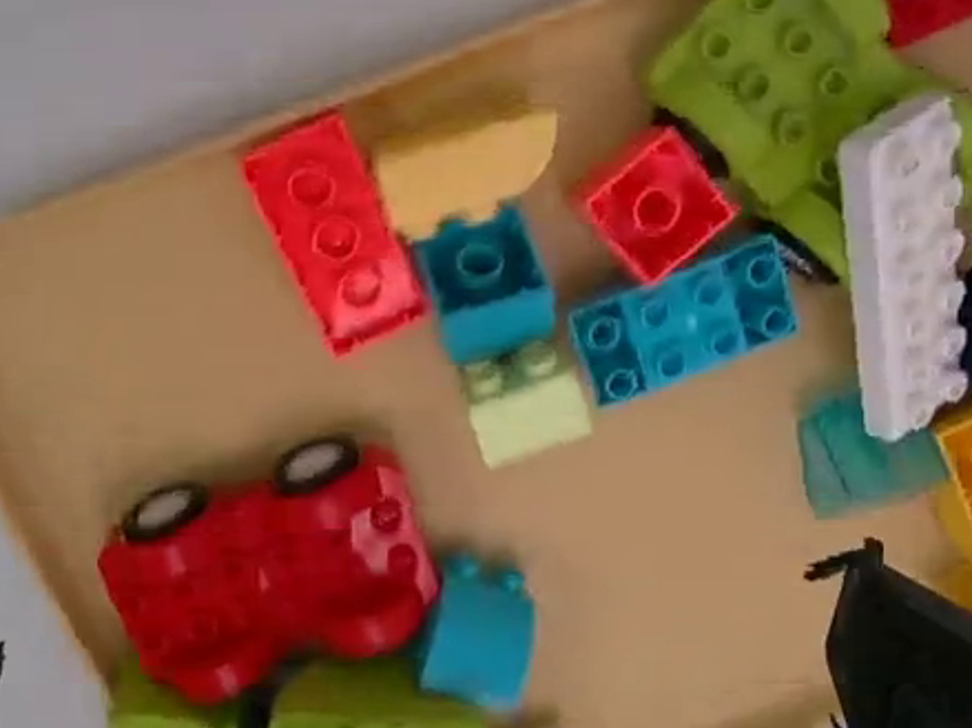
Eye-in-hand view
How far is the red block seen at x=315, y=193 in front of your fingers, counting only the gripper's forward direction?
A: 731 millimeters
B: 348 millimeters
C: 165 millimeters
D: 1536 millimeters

C

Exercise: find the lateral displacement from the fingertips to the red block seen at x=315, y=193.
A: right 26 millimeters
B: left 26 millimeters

B

